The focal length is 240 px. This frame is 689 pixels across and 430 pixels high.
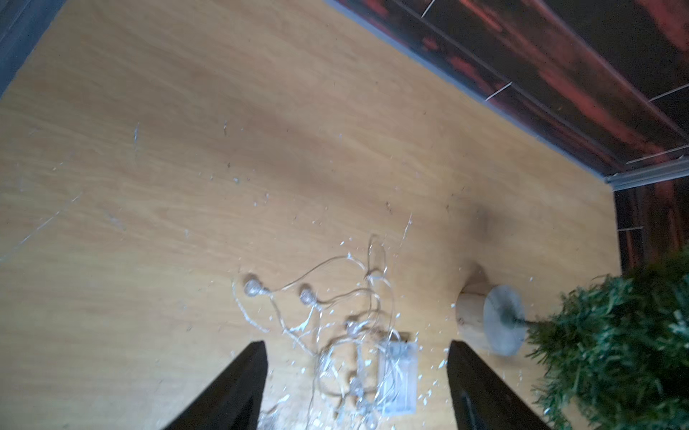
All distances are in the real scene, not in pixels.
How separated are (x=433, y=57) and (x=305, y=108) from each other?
278mm

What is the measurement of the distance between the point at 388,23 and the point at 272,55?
21.3cm

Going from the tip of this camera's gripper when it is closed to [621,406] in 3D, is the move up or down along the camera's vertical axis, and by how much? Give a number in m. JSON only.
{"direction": "down", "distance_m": 0.080}

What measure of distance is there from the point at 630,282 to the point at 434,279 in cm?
20.7

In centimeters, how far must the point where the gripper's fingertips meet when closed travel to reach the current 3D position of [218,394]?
4.7

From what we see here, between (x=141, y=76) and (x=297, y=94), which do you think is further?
(x=297, y=94)

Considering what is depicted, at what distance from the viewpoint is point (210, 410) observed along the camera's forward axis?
0.061m

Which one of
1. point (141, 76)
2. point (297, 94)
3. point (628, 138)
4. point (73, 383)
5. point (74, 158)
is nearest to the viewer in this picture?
point (73, 383)

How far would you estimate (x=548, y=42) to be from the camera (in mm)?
390

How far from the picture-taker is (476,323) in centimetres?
34.8

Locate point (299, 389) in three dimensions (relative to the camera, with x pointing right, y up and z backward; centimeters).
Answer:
(-6.1, -18.4, -27.5)

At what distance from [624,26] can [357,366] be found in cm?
58.9

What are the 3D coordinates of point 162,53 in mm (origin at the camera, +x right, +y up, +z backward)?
(-221, 179, -280)

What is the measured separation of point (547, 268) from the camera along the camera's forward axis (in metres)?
0.503

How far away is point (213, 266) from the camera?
26.3 cm

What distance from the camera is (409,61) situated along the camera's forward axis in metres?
0.443

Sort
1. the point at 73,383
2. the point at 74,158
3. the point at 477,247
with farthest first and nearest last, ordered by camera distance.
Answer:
the point at 477,247 → the point at 74,158 → the point at 73,383

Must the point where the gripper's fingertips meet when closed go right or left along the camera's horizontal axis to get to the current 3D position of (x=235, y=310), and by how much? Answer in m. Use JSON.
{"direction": "left", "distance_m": 0.128}

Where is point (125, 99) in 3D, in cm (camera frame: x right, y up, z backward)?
(-24.3, 11.9, -25.7)

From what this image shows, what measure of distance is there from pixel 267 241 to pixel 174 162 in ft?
0.423

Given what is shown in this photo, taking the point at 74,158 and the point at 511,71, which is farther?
the point at 511,71

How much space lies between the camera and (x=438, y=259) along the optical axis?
38.9cm

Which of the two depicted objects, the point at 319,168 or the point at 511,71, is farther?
the point at 511,71

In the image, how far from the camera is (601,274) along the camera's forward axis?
0.588m

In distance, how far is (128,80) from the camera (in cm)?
26.1

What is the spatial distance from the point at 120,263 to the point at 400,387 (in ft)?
1.130

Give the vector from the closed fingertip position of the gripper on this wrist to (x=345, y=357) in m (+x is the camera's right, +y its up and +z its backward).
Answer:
(-0.010, -0.113, -0.207)
